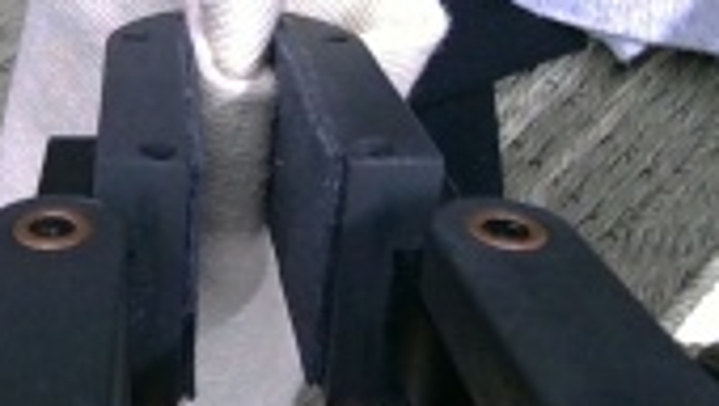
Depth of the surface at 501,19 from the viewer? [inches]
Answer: Roughly 13 inches from the viewpoint.
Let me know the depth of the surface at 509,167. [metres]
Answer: About 0.33 metres from the camera.
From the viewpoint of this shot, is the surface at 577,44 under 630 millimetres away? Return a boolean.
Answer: True
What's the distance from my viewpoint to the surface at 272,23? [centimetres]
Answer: About 11 centimetres from the camera.
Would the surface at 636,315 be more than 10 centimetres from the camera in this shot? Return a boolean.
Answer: False
